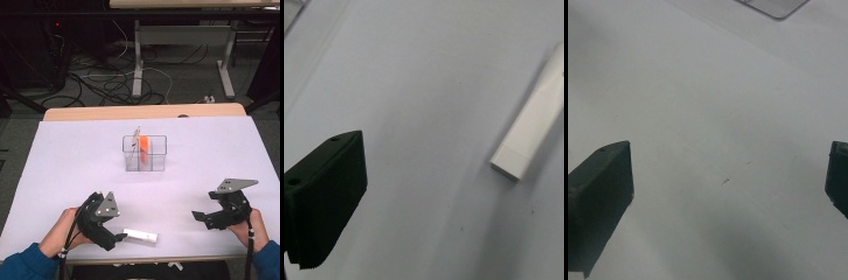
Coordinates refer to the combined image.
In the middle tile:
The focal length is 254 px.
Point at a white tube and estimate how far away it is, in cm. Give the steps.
Position in the image: (544, 107)
Opposite edges: (528, 97), (557, 116)
Span in pixels = sqrt((557 - 528)^2 + (116 - 97)^2) = 35 px
True span: about 2.0 cm
Depth = focal length * true span / span in pixels = 254 * 2.0 / 35 = 14.5 cm
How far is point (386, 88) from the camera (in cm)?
18.4
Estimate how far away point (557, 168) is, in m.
0.15
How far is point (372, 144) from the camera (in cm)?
17.3
